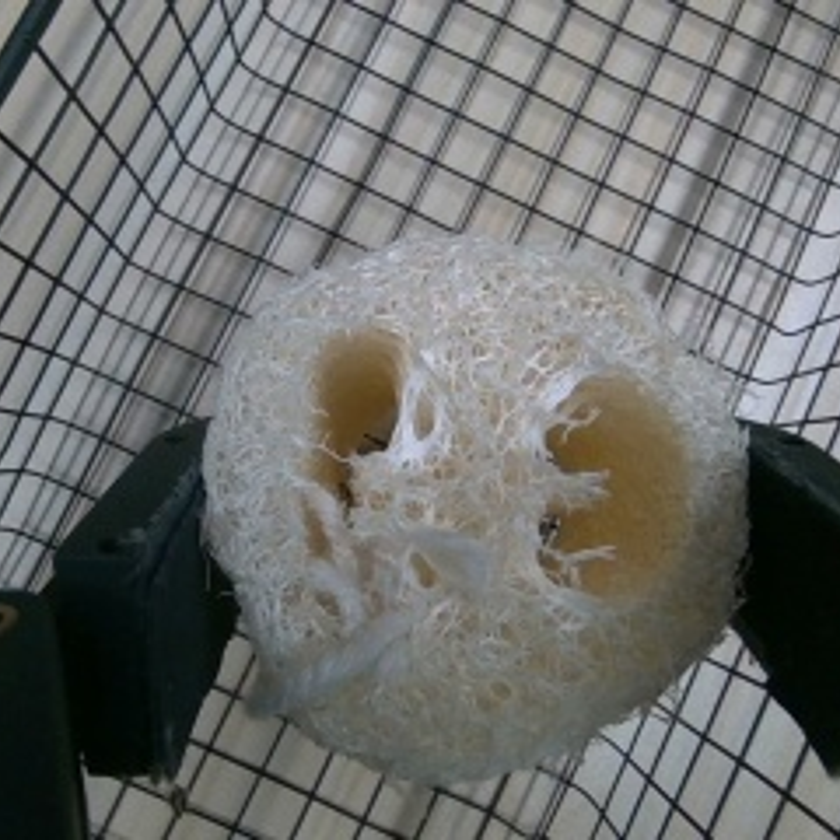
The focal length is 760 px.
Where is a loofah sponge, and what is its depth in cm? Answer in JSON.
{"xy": [474, 446], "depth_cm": 7.9}
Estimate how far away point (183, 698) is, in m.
0.077
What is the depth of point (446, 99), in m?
0.183
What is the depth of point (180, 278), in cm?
17.5
